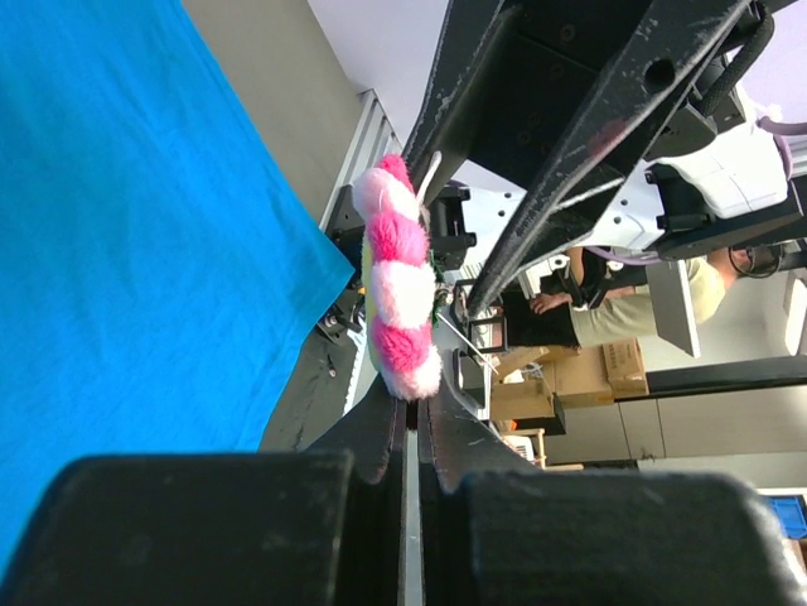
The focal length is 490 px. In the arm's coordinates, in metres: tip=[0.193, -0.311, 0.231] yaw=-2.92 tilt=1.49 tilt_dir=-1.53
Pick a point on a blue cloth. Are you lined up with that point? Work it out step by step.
Blue cloth: at (169, 277)
Spot straight below the gripper: (16, 439)
Offset right in the image ≈ 0.053 m
Offset up in the image ≈ 0.121 m
Image right, in the arm's axes = (cos(yaw), sin(yaw)) = (cos(-2.92), sin(-2.92)) = (-0.976, -0.220)
Image up, in the arm's axes = (-sin(yaw), cos(yaw)) = (0.220, -0.976)
Move = offset right × image right + offset up × image up = 0.053 × (-0.976, -0.220) + 0.121 × (0.220, -0.976) = (-0.025, -0.130) m
Target = tip + move = (0.193, -0.311) + (-0.025, -0.130) = (0.168, -0.441) m
Length of the move = √((-0.025)² + (-0.130)²) = 0.132 m
Lined up (within 0.02 m)? 0.132 ≥ 0.02, so no
